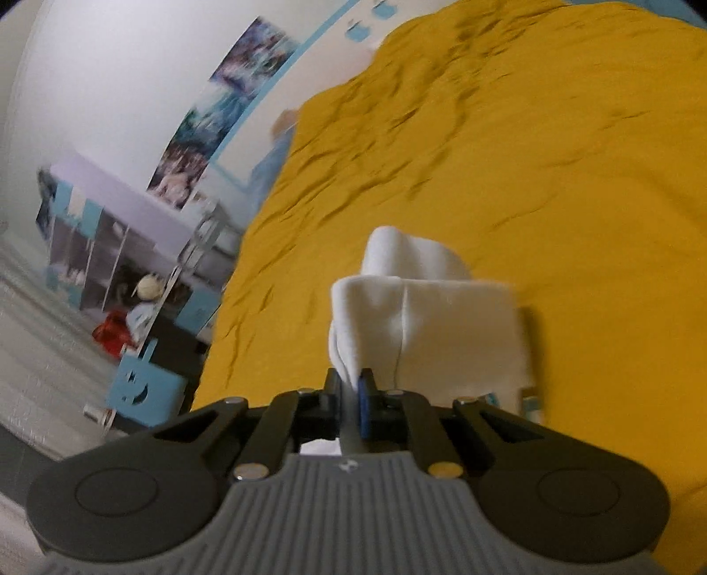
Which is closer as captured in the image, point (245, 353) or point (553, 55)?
point (553, 55)

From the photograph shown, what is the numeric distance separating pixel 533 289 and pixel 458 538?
26.9 centimetres

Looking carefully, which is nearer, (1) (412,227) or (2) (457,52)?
(1) (412,227)

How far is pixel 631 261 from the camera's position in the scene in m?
0.19

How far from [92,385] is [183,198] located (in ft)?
5.41

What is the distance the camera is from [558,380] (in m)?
0.20

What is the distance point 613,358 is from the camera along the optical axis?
0.17 m

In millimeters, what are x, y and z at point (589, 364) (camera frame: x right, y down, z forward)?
(171, 47, 189)

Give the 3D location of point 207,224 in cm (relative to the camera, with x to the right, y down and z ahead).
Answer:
(-77.6, -40.0, 167.3)

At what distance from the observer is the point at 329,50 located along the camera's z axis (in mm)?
1202

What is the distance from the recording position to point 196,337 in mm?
2076

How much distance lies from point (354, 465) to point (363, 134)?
41.76 inches

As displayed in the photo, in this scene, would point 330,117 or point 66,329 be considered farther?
point 66,329

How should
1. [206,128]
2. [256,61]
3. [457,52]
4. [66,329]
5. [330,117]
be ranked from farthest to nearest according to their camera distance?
[66,329], [206,128], [256,61], [330,117], [457,52]

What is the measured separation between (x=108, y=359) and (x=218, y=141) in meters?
1.96

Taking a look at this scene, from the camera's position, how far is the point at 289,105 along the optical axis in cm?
140.5

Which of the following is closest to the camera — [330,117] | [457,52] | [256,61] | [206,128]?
[457,52]

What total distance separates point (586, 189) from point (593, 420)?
0.720 feet

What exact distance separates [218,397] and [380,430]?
0.74 meters

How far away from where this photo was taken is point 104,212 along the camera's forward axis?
1.55 metres

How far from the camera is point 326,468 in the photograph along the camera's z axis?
0.06 metres

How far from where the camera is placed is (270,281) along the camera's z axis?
35.40 inches

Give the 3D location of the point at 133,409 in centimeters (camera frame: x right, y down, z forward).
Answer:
(-125.2, 64.7, 155.0)
